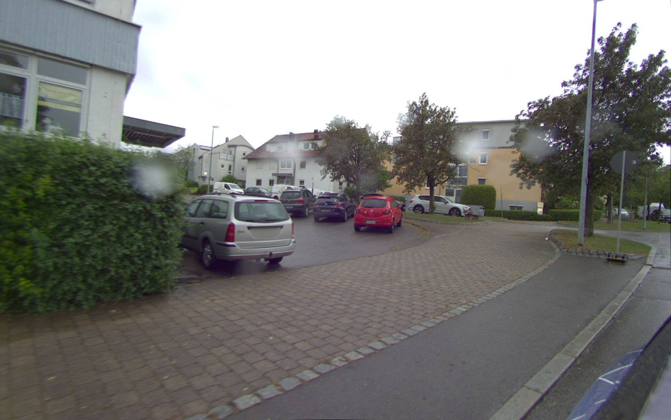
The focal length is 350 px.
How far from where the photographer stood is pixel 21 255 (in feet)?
13.1

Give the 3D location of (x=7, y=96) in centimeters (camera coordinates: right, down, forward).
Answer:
(-758, -248, 813)

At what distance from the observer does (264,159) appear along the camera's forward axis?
56.4 m

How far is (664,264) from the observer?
9.66 meters

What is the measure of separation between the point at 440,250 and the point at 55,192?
904 cm

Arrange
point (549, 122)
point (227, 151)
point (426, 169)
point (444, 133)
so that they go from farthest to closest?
point (227, 151) > point (426, 169) > point (444, 133) > point (549, 122)

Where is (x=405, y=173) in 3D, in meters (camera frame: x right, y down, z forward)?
(5.13, -2.19, 23.96)

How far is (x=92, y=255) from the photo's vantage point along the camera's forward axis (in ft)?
14.7

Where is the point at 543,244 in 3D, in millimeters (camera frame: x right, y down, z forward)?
(7676, 1321, 12552)

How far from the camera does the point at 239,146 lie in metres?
64.2

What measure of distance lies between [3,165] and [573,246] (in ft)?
44.2

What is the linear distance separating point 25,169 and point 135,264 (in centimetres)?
166

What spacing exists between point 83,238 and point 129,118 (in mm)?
14997

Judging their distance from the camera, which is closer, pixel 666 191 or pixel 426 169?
pixel 426 169

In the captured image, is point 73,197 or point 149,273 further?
point 149,273

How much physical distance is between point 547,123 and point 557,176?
382 cm

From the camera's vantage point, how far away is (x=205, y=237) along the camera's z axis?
23.6ft

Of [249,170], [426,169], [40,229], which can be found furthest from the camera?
[249,170]

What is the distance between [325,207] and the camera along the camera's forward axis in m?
18.1

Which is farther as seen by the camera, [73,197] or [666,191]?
[666,191]

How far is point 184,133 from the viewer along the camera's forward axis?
60.6ft

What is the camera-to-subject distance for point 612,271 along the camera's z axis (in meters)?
7.96

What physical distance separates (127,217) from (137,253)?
1.63ft
